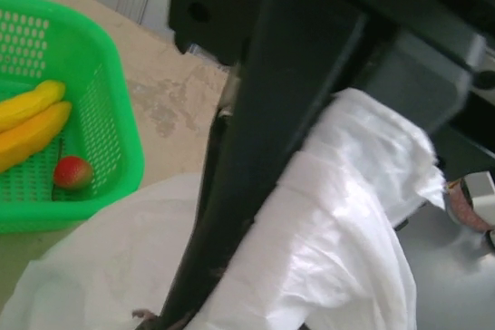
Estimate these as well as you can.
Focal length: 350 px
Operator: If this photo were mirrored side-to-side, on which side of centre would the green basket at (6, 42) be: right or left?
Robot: right
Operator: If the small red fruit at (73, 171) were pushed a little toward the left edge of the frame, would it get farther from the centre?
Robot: yes
